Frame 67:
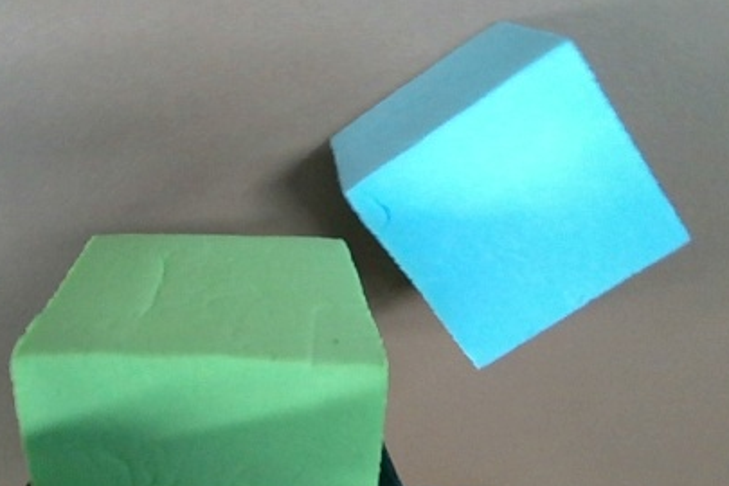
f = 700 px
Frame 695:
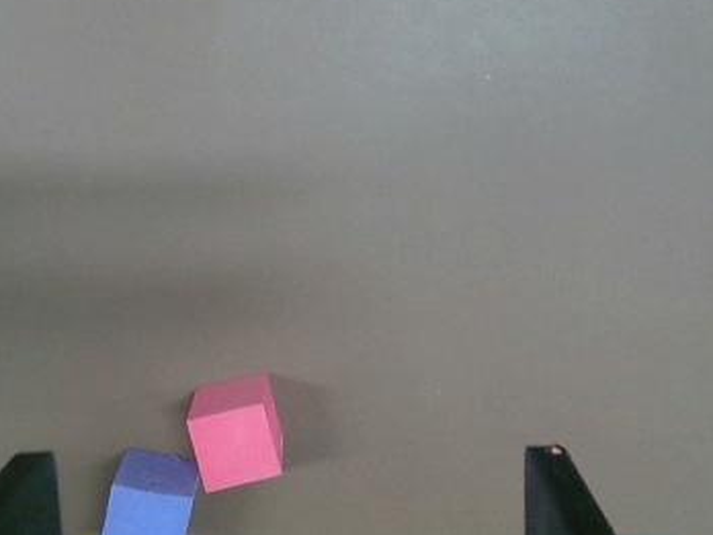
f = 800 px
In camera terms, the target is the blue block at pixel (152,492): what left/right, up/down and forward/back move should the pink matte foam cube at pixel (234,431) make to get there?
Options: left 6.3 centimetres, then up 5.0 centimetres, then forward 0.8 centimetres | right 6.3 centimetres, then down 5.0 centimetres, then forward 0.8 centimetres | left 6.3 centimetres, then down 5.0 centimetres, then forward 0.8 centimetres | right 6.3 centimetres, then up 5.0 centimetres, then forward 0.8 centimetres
left 6.3 centimetres, then down 5.0 centimetres, then forward 0.8 centimetres
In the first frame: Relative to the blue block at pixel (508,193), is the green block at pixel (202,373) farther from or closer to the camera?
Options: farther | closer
closer
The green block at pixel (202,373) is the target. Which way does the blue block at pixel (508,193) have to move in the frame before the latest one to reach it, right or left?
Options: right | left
left
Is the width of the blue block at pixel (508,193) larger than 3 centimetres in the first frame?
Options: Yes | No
Yes
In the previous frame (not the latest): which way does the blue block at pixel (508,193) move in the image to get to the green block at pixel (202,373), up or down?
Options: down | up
down
